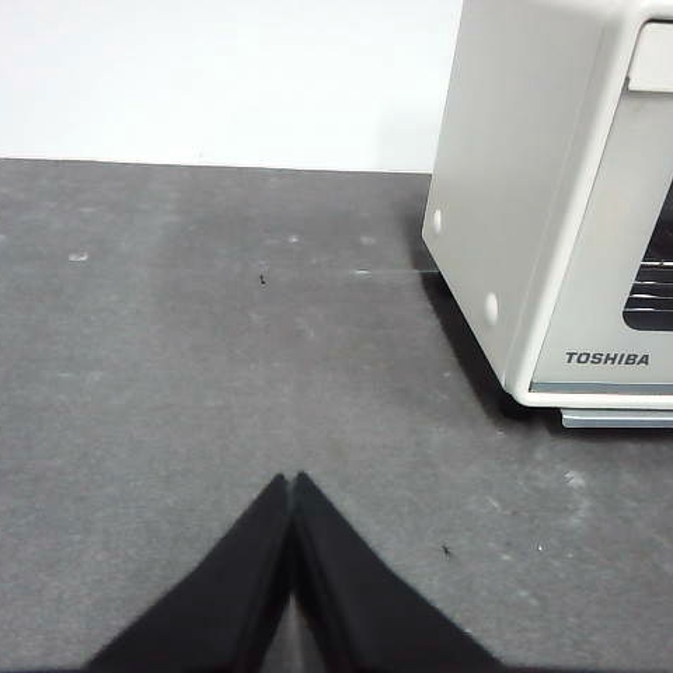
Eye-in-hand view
wrist-cam gripper alignment to the cream-white toaster oven @ (576, 232)	Right 11.9 cm, then up 1.8 cm
fingertip approach offset of the cream-white toaster oven @ (576, 232)	16.4 cm
